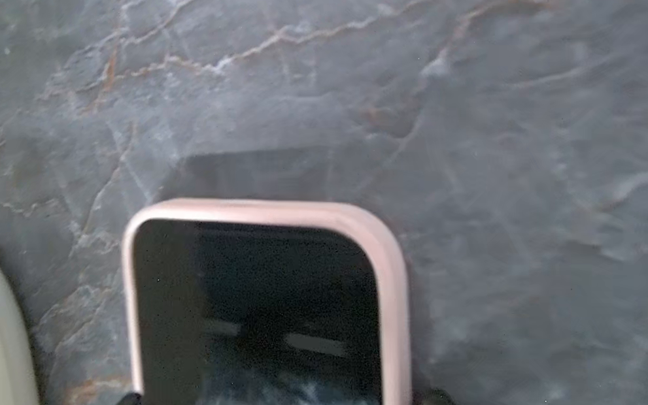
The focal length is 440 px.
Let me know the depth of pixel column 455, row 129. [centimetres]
Somewhere near 9.0 centimetres.
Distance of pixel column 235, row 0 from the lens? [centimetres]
Roughly 10.4 centimetres from the viewpoint.
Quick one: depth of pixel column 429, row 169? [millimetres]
About 94 millimetres from the camera.
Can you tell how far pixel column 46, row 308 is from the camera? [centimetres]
Maybe 15.7 centimetres.
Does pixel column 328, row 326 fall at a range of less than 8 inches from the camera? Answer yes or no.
yes
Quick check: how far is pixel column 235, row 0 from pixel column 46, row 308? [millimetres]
Around 127 millimetres.
